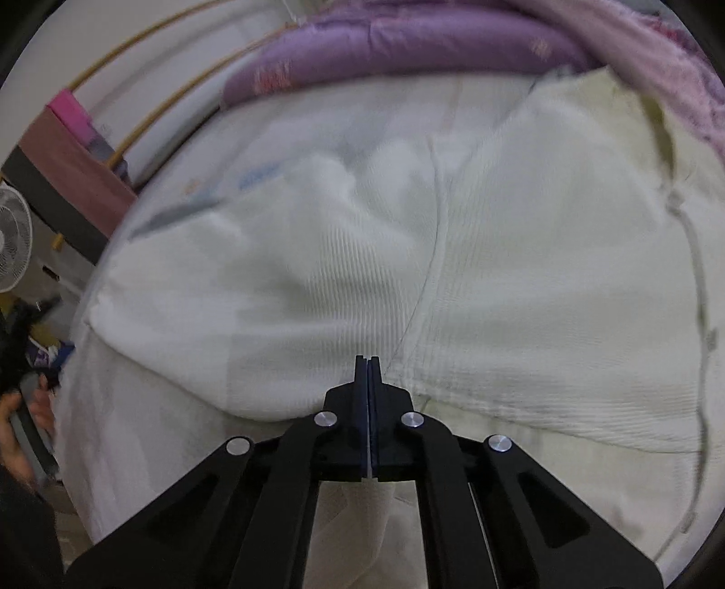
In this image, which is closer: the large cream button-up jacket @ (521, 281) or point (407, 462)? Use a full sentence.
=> Comparing the large cream button-up jacket @ (521, 281) and point (407, 462), the smaller distance from the camera belongs to point (407, 462).
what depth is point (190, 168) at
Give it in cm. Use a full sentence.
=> In camera coordinates, point (190, 168) has a depth of 43.8cm.
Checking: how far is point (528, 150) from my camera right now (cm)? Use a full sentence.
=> The camera depth at point (528, 150) is 19.4cm.
